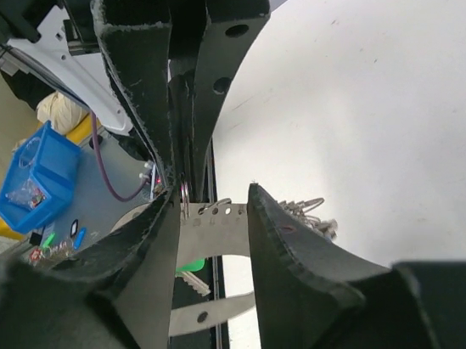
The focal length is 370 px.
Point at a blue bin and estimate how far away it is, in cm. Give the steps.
Position in the image: (45, 160)
Endpoints: (4, 219), (73, 144)
Size in the image = sqrt((73 - 4)^2 + (219 - 144)^2) = 102 px
Actual size: about 24.0 cm
Distance from the camera = focal length * actual size / size in the image = 370 * 24.0 / 102 = 87.1 cm
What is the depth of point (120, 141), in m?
0.606
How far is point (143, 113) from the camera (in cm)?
14.5
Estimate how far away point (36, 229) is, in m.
0.874
